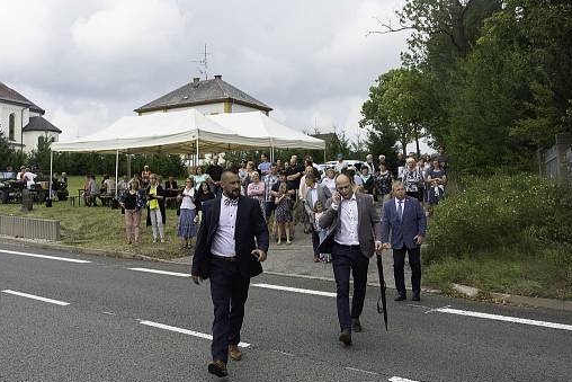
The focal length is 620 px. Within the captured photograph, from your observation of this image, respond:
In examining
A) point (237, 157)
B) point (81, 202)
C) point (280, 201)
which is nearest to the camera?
point (280, 201)

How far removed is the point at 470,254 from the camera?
34.9 feet

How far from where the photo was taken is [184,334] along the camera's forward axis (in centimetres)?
686

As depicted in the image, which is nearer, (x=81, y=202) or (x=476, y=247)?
(x=476, y=247)

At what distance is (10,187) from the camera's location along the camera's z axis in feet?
87.2

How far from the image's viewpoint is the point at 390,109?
176 feet

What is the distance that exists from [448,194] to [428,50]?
1838 centimetres

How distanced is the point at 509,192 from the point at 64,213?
50.1 feet

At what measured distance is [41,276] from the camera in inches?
441

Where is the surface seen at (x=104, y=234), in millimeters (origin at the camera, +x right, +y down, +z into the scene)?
(-5180, 1248, 17575)

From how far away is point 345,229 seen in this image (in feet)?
22.6

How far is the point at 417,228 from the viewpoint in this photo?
9145 mm

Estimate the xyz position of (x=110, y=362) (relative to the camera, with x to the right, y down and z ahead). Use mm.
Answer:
(-1610, 1570, 5719)

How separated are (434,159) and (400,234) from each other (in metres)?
8.90

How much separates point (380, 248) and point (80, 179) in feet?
155

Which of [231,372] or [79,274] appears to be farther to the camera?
[79,274]

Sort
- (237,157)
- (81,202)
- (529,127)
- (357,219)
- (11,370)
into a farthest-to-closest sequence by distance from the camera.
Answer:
1. (237,157)
2. (81,202)
3. (529,127)
4. (357,219)
5. (11,370)

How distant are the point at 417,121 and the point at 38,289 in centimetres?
4510

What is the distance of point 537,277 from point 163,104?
71819mm

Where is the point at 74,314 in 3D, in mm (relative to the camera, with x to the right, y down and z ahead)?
(-2682, 1571, 7863)

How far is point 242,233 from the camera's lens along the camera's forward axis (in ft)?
18.8

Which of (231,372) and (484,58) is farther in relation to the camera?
(484,58)

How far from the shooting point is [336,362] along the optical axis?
581cm
